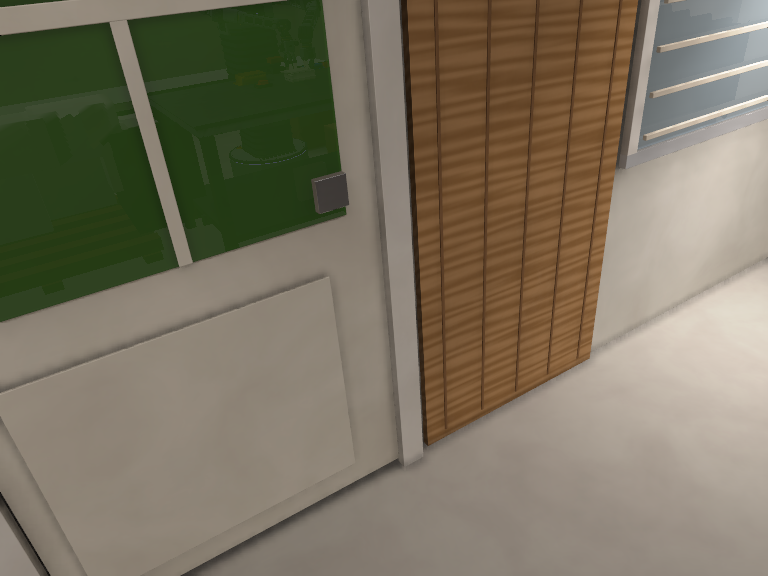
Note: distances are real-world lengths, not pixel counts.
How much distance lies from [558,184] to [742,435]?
3.514ft

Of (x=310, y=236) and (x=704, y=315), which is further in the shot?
(x=704, y=315)

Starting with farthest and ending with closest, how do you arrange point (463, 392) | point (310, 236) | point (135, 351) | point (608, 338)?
point (608, 338) > point (463, 392) > point (310, 236) > point (135, 351)

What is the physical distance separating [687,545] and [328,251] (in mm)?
1305

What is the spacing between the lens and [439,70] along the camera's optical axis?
1.440m

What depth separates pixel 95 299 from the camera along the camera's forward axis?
1.213 meters

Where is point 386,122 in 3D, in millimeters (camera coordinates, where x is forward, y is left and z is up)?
(1384, -6, 394)

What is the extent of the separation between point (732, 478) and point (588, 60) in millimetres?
1366

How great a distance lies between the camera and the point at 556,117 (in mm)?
1724

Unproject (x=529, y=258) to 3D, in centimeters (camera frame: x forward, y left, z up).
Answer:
(192.0, -48.1, 9.8)

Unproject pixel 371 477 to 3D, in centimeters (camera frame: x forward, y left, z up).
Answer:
(193.5, 4.2, -63.2)

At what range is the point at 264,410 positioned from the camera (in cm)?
155.2

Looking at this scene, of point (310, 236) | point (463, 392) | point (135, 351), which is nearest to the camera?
point (135, 351)

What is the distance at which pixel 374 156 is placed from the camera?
1.436 meters

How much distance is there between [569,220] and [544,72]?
1.729 ft

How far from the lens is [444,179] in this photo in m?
1.589

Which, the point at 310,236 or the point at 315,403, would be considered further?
the point at 315,403

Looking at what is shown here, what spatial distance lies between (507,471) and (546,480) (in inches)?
4.93

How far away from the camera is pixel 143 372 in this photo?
51.93 inches

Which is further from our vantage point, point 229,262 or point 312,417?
point 312,417

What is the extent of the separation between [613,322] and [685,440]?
0.586 m

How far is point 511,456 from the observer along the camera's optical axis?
196.9 centimetres

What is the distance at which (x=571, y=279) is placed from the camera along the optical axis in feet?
6.870
